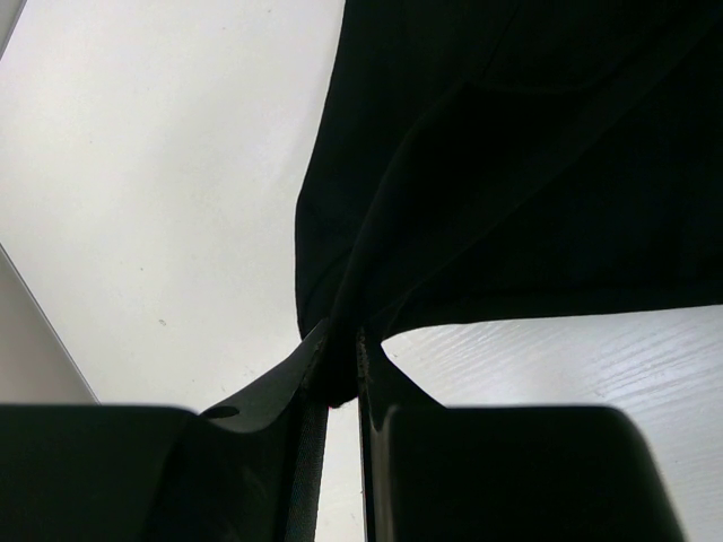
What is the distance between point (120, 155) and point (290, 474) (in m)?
0.374

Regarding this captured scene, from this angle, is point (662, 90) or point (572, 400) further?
point (572, 400)

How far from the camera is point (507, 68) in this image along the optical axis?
219mm

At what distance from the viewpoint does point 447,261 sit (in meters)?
0.222

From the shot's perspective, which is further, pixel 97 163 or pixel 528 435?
pixel 97 163

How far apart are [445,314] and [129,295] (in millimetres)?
298

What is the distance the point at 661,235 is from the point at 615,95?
6.9cm

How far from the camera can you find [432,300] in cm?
25.2

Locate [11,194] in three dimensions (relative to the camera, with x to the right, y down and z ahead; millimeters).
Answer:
(-353, -81, 443)

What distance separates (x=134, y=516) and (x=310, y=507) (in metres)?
0.072

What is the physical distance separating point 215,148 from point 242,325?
13.6cm

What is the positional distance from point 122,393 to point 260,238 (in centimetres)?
25.3

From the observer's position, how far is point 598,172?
21.1 centimetres

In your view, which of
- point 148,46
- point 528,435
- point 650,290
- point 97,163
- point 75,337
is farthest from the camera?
point 75,337

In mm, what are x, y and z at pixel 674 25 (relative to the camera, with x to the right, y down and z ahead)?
(136, -109, 191)

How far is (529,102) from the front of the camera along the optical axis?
21.6 centimetres

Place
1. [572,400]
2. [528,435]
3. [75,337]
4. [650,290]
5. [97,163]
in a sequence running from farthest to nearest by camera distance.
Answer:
[75,337], [97,163], [572,400], [650,290], [528,435]

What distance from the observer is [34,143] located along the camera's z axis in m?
0.408

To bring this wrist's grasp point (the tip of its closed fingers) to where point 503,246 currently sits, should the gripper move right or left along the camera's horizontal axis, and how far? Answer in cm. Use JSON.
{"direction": "right", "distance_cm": 8.0}

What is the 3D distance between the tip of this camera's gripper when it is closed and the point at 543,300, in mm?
137

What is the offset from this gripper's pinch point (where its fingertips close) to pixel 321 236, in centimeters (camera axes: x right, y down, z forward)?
(-1.9, -4.1, 13.1)

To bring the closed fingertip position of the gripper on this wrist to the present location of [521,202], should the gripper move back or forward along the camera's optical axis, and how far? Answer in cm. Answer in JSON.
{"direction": "forward", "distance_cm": 7.3}

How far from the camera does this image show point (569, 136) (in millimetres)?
213

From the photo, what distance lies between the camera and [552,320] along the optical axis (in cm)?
24.9

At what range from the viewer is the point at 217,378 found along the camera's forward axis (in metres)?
0.379

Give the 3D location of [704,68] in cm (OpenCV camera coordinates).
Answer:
(14.7, -8.9, 18.8)

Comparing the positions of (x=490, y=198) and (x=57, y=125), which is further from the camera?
(x=57, y=125)
